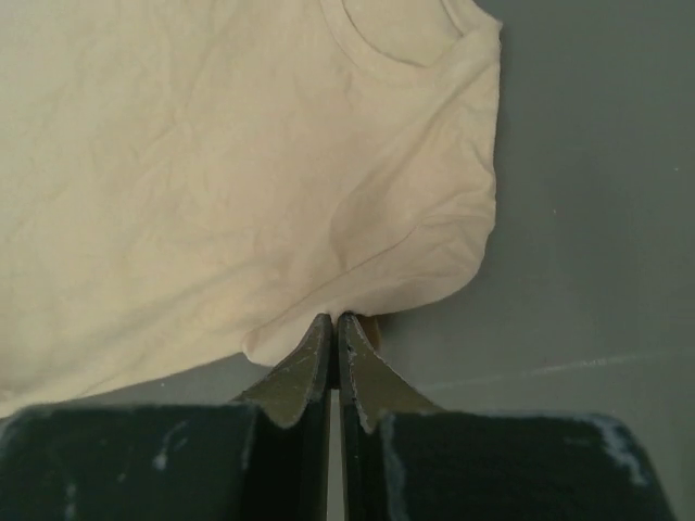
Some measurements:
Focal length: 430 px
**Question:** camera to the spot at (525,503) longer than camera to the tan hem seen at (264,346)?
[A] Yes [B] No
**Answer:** B

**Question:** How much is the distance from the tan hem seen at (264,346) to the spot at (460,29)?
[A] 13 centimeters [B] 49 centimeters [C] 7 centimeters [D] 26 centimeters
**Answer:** D

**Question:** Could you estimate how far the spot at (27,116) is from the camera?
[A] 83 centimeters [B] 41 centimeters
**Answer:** B

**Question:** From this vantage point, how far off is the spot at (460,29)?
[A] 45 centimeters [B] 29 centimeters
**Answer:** B

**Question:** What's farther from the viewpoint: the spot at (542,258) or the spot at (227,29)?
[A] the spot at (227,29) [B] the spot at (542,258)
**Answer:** A

